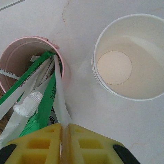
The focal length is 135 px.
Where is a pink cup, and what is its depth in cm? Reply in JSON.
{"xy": [16, 58], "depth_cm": 21.7}
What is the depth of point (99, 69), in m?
0.242
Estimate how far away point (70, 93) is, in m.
0.286
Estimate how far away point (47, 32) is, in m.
0.295
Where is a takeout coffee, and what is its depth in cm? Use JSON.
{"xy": [155, 51], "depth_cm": 16.3}
